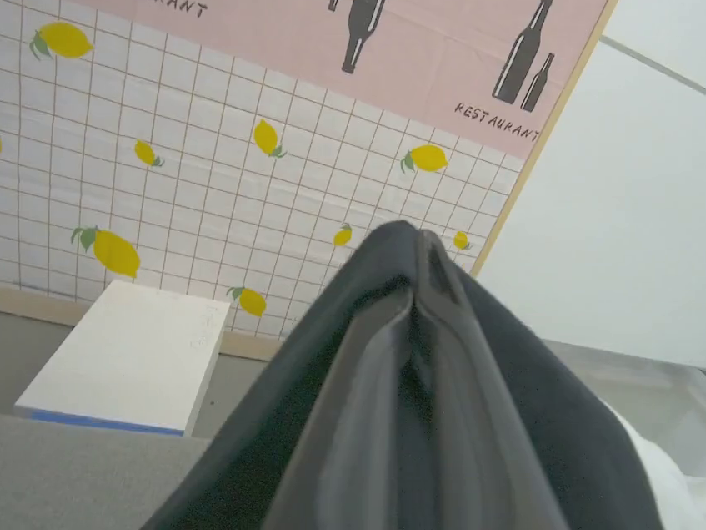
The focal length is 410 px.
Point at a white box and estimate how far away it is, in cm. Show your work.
Position in the image: (132, 355)
Edges: (59, 345), (211, 378)
Size in the image = √((211 − 59)² + (378 − 345)²) = 156 px
Physical size ≈ 22.3 cm
Depth = focal length × physical size ÷ size in the image = 410 × 22.3 ÷ 156 = 58.6 cm
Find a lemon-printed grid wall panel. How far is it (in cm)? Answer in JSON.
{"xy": [198, 179], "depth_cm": 68.9}
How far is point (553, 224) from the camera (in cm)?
102.9
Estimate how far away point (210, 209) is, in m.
0.714
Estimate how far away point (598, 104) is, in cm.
90.4
